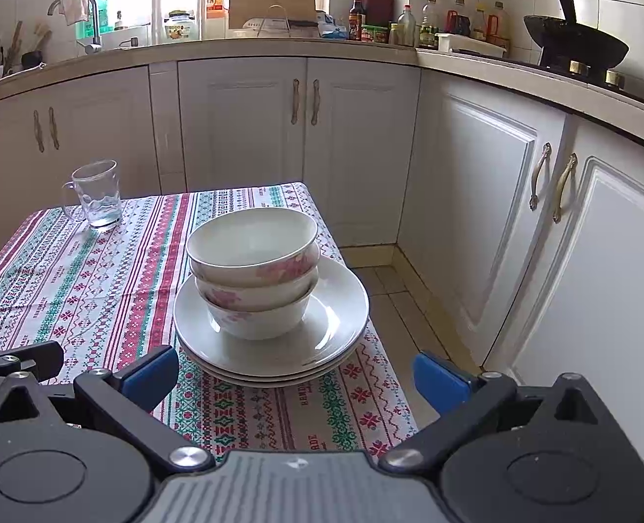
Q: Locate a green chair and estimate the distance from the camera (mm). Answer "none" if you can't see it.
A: none
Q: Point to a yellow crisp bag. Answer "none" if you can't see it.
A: none
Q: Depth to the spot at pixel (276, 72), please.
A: 977 mm
